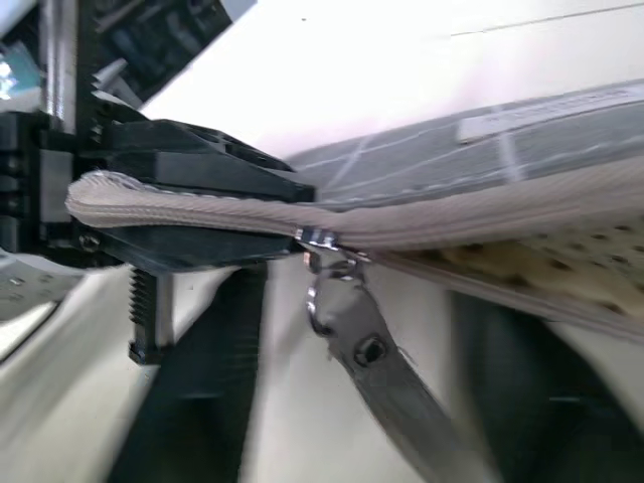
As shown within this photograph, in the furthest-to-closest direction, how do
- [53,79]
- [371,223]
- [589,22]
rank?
[589,22], [53,79], [371,223]

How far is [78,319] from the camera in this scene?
0.851 ft

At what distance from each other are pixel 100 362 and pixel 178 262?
0.178m

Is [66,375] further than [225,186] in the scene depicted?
Yes

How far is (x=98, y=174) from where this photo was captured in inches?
3.61

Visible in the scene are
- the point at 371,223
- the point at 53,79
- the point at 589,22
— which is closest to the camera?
the point at 371,223

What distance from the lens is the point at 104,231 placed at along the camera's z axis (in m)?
0.094

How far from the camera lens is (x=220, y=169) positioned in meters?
0.086

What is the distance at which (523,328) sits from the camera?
64 mm

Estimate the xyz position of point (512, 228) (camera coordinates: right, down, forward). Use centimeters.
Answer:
(3.1, -0.2, 6.2)

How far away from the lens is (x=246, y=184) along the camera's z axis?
0.085 meters

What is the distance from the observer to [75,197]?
9.0 cm

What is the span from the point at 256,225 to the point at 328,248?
0.047 feet

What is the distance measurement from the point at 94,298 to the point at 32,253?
0.188 meters

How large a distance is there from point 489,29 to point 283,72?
0.195m

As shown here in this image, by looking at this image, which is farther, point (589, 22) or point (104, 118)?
point (589, 22)

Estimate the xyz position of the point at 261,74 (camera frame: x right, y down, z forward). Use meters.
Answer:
(-0.057, -0.170, 0.404)

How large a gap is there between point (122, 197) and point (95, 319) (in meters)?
0.201

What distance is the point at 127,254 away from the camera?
92 millimetres

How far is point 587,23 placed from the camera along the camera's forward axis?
0.196 metres

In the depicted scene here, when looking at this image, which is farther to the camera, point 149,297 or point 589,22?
point 589,22

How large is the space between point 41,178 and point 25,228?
0.044ft

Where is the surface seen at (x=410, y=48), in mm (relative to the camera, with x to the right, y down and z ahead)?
(66, -137, 281)
